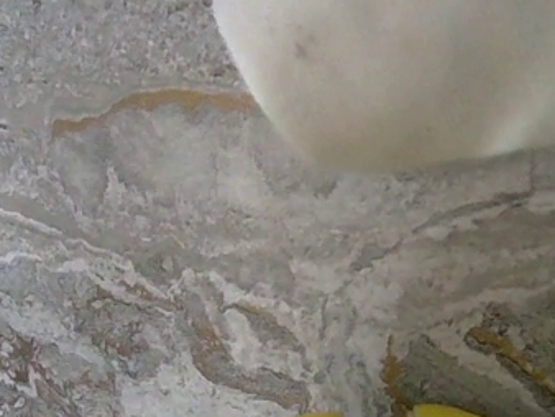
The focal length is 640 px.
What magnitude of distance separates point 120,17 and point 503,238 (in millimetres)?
70

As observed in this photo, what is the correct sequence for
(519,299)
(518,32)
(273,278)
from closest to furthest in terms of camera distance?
(518,32)
(519,299)
(273,278)

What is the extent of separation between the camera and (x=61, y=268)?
13.6 centimetres

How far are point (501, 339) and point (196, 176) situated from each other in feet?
0.18

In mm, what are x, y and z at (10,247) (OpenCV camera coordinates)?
(-56, 8, 146)

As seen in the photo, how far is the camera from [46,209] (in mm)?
134

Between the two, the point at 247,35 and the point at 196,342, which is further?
the point at 196,342

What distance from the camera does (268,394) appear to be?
0.11m

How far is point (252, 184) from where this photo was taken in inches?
3.92

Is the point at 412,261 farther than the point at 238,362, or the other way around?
the point at 238,362

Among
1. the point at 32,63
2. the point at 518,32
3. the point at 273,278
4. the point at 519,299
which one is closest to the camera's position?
the point at 518,32

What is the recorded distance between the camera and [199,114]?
10.2 centimetres

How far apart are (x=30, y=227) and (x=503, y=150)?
10.6cm

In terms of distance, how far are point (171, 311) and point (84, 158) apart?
0.03 meters

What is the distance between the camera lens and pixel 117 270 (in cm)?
12.5

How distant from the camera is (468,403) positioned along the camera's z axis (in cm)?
8.6

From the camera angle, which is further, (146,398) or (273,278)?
(146,398)

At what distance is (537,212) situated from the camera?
0.240ft

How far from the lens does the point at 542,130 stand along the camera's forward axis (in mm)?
59

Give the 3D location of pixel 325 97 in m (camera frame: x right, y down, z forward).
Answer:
(0.005, -0.011, 0.065)

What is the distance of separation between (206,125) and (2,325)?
0.09 m

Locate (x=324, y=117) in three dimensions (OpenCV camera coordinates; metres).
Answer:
(0.005, -0.009, 0.066)
